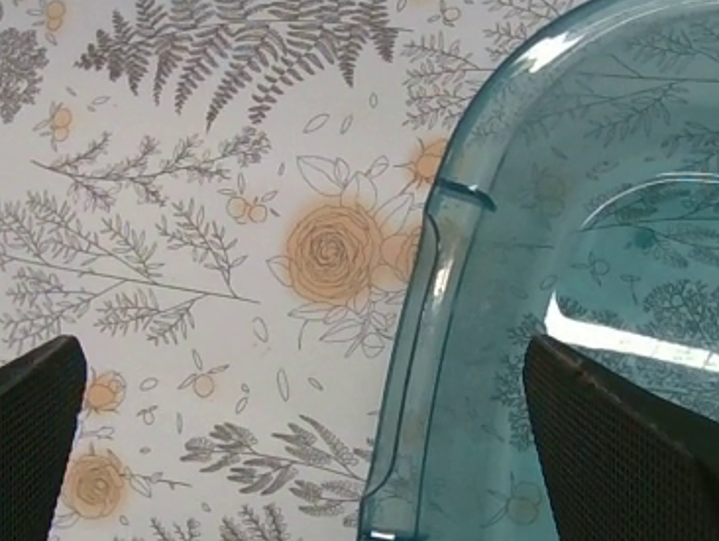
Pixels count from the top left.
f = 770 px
**Is the translucent blue plastic tub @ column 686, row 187 on the gripper's right or left side?**
right

**Given the gripper's current pointing direction, how far ahead of the fingertips is the translucent blue plastic tub?**
roughly 120 millimeters

